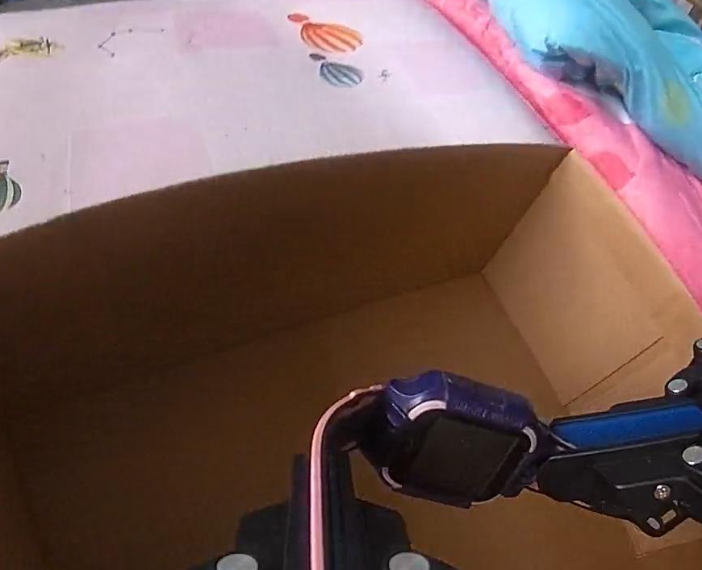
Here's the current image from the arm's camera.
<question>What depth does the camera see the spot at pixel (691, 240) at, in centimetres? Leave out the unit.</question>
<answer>37.5</answer>
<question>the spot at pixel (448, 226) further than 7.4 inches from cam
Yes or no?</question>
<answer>yes</answer>
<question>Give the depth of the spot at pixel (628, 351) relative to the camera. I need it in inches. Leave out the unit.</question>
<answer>9.1</answer>
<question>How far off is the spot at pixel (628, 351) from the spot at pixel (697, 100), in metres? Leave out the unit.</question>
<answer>0.413</answer>
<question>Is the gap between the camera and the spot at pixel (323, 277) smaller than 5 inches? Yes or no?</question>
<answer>no</answer>
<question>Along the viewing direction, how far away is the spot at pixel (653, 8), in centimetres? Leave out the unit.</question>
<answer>56.1</answer>
